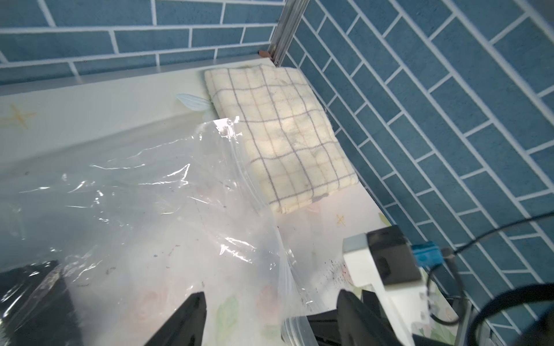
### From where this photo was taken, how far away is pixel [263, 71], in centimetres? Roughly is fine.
37

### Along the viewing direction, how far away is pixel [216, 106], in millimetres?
338

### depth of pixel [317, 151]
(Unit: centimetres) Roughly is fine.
35

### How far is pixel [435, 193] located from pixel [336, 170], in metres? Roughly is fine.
0.22

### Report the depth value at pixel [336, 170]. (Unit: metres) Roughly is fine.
0.35

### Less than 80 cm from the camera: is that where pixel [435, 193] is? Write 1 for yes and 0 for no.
1

